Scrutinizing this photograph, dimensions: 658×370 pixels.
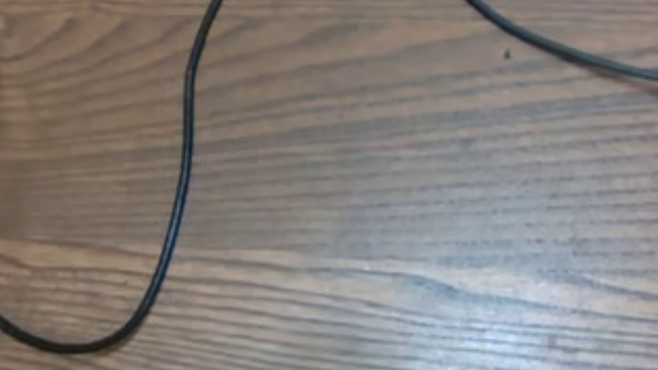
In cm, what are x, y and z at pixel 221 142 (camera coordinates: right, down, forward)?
(-5.2, -2.0, 32.3)

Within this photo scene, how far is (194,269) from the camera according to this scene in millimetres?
302

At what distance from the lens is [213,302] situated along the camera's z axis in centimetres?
29.7

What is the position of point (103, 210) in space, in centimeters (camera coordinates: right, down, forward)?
(-10.8, 1.2, 31.3)

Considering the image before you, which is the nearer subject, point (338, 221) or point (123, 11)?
point (338, 221)

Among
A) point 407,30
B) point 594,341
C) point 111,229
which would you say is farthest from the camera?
point 407,30

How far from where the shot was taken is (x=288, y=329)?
0.958 feet

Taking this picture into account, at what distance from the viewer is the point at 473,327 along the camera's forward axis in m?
0.290

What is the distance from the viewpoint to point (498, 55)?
0.334 meters

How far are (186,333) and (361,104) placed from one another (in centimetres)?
13.4

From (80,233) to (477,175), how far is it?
186 millimetres

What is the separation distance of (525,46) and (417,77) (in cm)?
5.2

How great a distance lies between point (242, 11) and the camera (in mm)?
347

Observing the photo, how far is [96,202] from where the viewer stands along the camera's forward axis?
31.5 cm

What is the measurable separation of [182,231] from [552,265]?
0.164 meters

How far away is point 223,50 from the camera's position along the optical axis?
34.0cm

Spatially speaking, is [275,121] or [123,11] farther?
[123,11]

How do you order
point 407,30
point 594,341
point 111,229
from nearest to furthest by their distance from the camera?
point 594,341
point 111,229
point 407,30

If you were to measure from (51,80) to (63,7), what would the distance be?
0.042m

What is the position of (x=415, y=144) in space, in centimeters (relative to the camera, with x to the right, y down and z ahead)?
(3.9, -1.8, 32.0)

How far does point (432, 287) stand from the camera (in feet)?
0.974

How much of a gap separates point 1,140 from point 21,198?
35 millimetres

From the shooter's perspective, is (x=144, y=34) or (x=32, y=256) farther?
(x=144, y=34)
